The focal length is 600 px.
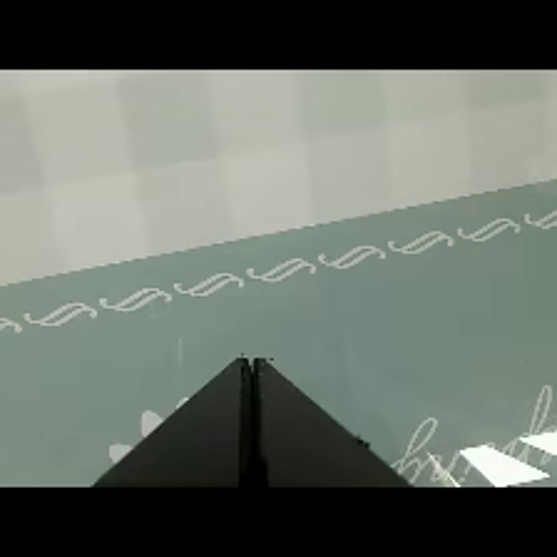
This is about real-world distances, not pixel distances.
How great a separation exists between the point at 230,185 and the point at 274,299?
0.059 metres

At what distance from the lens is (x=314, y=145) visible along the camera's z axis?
10.96 inches

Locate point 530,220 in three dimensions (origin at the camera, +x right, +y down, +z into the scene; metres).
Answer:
(0.136, -0.034, 0.300)

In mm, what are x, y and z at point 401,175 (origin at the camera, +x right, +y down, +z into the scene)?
(68, -54, 287)

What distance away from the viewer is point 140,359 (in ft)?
0.941

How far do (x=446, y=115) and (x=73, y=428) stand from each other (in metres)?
0.234

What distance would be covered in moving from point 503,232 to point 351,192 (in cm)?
8.2

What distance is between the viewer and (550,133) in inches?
11.50

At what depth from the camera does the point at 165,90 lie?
0.871 ft

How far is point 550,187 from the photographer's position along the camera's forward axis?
29.9cm

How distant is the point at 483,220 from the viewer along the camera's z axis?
29.7 cm

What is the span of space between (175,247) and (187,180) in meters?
0.032

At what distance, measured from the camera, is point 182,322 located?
0.939 feet

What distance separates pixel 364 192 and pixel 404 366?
91 mm

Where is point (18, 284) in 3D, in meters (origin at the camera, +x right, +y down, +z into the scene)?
(-0.110, -0.002, 0.273)

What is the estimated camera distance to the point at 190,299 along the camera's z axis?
0.285 metres

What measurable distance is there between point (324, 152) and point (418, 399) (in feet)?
0.443

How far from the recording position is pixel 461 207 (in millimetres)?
294
